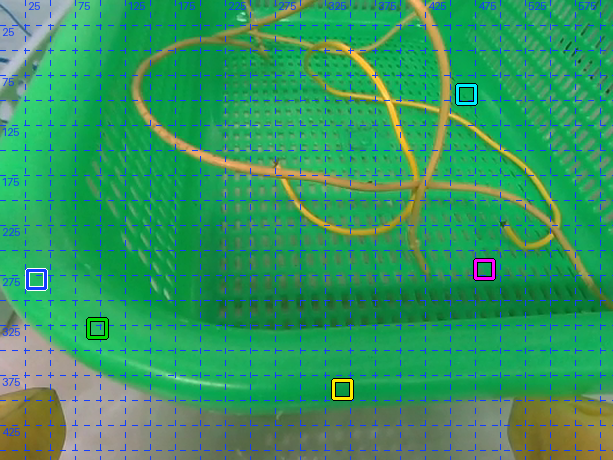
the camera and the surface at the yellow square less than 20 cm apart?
Yes

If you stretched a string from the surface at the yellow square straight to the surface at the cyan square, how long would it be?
approx 28.1 cm

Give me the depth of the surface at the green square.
Estimated at 8.5 cm.

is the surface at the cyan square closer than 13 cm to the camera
No

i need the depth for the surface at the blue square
The camera is 8.8 cm from the surface at the blue square.

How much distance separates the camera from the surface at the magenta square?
The camera is 21.4 cm from the surface at the magenta square.

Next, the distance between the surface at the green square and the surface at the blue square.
Close to 1.7 cm.

